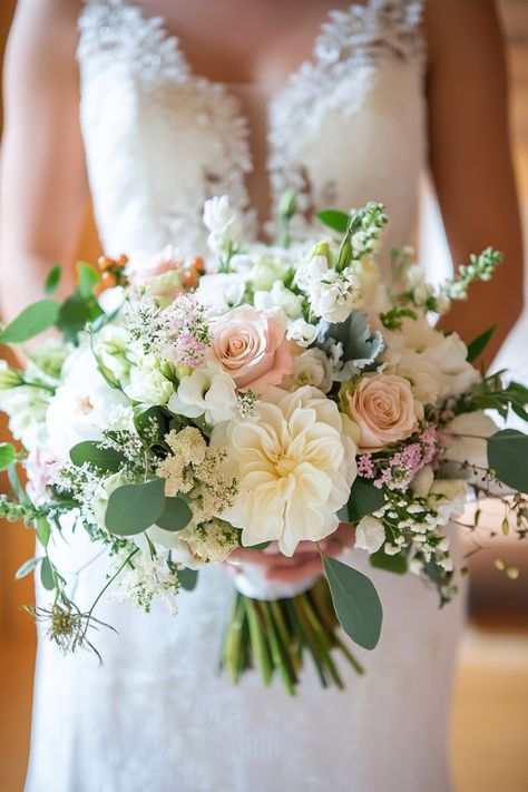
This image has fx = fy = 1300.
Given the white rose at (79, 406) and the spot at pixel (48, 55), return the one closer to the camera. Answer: white rose at (79, 406)
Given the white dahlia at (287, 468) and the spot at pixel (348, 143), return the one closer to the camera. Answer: white dahlia at (287, 468)
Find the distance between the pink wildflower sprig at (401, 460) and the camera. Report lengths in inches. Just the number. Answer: 31.9
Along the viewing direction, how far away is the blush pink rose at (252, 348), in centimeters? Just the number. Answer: 78.2
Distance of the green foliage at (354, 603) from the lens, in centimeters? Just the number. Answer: 81.0
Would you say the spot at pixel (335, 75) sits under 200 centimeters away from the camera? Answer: Yes
